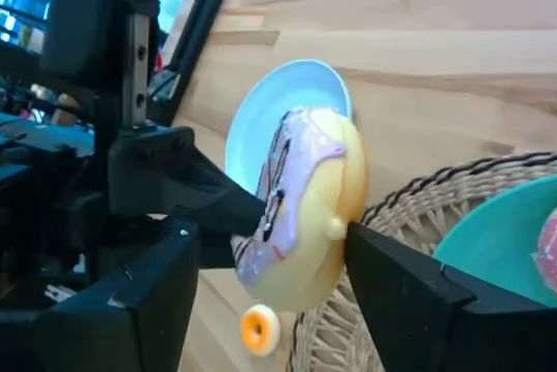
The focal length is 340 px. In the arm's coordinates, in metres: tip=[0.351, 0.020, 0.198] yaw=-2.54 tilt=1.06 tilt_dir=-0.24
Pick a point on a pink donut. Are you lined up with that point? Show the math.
Pink donut: pixel (556, 256)
Going straight down, the gripper lands at: (480, 276)
Error right in the image ≈ 0.047 m
Error up in the image ≈ 0.005 m
Image right, in the arm's axes = (cos(yaw), sin(yaw)) = (cos(-2.54), sin(-2.54)) = (-0.824, -0.566)
Image up, in the arm's axes = (-sin(yaw), cos(yaw)) = (0.566, -0.824)
Move = error right * image right + error up * image up = 0.047 * (-0.824, -0.566) + 0.005 * (0.566, -0.824) = (-0.036, -0.031) m
New position = tip + move = (0.351, 0.020) + (-0.036, -0.031) = (0.315, -0.011) m
Distance to move = sqrt((-0.036)^2 + (-0.031)^2) = 0.048 m
Lined up (within 0.02 m)? 0.048 >= 0.02, so no
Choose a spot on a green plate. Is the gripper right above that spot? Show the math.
Green plate: pixel (488, 246)
Going straight down, the gripper lands at: (480, 276)
Error right in the image ≈ 0.014 m
Error up in the image ≈ 0.016 m
Image right, in the arm's axes = (cos(yaw), sin(yaw)) = (cos(-2.54), sin(-2.54)) = (-0.824, -0.566)
Image up, in the arm's axes = (-sin(yaw), cos(yaw)) = (0.566, -0.824)
Move = error right * image right + error up * image up = 0.014 * (-0.824, -0.566) + 0.016 * (0.566, -0.824) = (-0.002, -0.021) m
New position = tip + move = (0.351, 0.020) + (-0.002, -0.021) = (0.349, -0.001) m
Distance to move = sqrt((-0.002)^2 + (-0.021)^2) = 0.021 m
Lined up (within 0.02 m)? 0.021 >= 0.02, so no
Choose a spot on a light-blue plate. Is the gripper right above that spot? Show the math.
Light-blue plate: pixel (304, 83)
Going straight down, the gripper lands at: (480, 276)
Error right in the image ≈ -0.131 m
Error up in the image ≈ 0.227 m
Image right, in the arm's axes = (cos(yaw), sin(yaw)) = (cos(-2.54), sin(-2.54)) = (-0.824, -0.566)
Image up, in the arm's axes = (-sin(yaw), cos(yaw)) = (0.566, -0.824)
Move = error right * image right + error up * image up = -0.131 * (-0.824, -0.566) + 0.227 * (0.566, -0.824) = (0.236, -0.113) m
New position = tip + move = (0.351, 0.020) + (0.236, -0.113) = (0.587, -0.093) m
Distance to move = sqrt(0.236^2 + (-0.113)^2) = 0.262 m
Lined up (within 0.02 m)? 0.262 >= 0.02, so no
